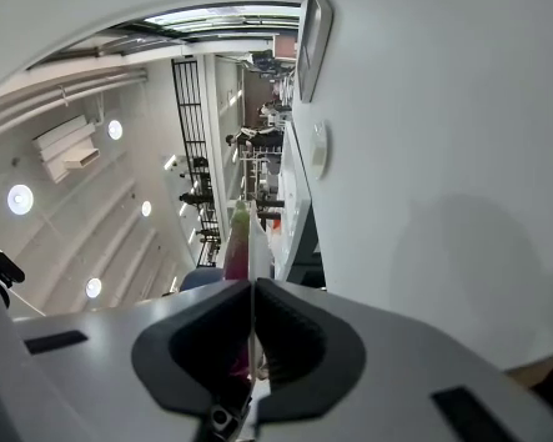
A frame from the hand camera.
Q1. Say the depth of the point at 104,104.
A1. 332 centimetres.

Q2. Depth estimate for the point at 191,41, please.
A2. 286 centimetres.

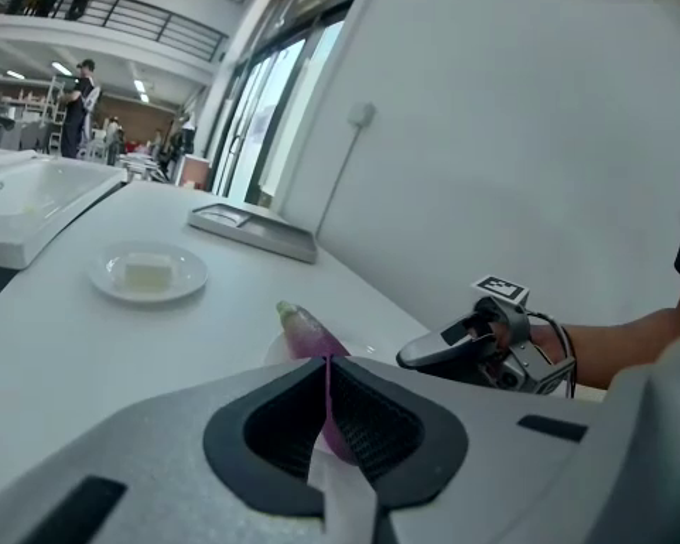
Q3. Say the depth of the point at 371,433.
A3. 8 centimetres.

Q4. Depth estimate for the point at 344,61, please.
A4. 77 centimetres.

